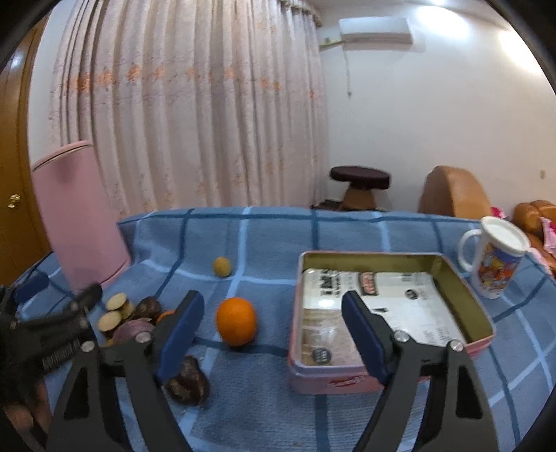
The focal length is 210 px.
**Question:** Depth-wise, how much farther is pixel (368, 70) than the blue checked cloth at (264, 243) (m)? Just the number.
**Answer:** 1.314

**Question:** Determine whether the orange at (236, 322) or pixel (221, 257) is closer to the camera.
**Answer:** orange at (236, 322)

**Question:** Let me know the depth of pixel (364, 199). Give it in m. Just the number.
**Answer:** 1.898

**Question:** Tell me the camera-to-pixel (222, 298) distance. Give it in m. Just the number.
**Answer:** 0.245

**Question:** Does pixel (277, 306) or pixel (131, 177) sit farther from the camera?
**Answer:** pixel (131, 177)

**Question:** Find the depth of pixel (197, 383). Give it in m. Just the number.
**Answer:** 0.126

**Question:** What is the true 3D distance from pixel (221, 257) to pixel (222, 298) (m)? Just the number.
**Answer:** 0.066

